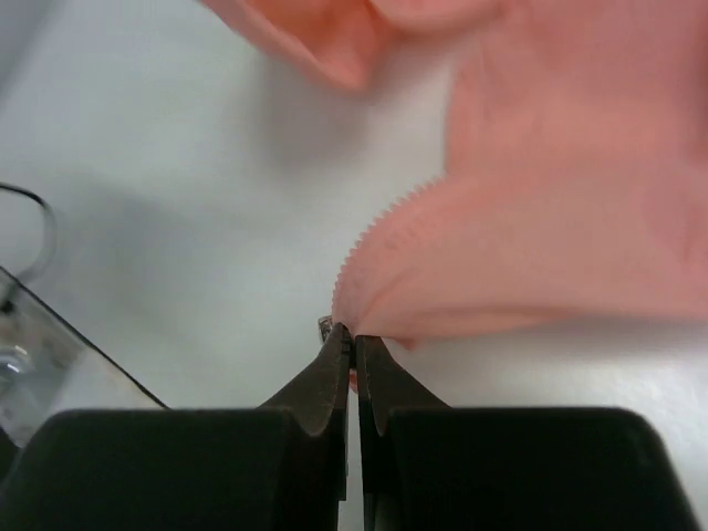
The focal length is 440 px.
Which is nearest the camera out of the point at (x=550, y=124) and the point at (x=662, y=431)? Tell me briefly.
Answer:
The point at (x=662, y=431) is closest.
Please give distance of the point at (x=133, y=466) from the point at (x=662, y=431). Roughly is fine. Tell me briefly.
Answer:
They're about 211 millimeters apart.
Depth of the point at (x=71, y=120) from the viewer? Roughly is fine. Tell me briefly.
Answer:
Roughly 443 millimeters from the viewpoint.
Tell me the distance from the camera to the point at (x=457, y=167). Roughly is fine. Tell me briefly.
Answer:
It's about 245 millimeters away.
